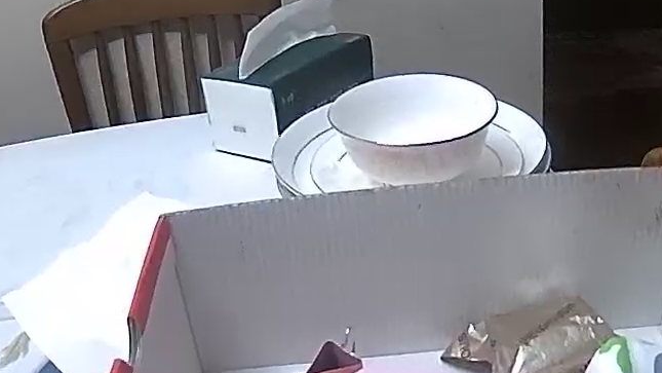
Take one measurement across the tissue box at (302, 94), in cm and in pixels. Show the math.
Actual size ~ 16.3 cm
Edge pixels: (211, 125), (372, 71)
Size in pixels = sqrt((372 - 211)**2 + (125 - 71)**2) = 170 px
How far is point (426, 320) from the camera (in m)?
0.427
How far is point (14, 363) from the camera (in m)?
0.462
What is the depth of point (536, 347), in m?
0.367
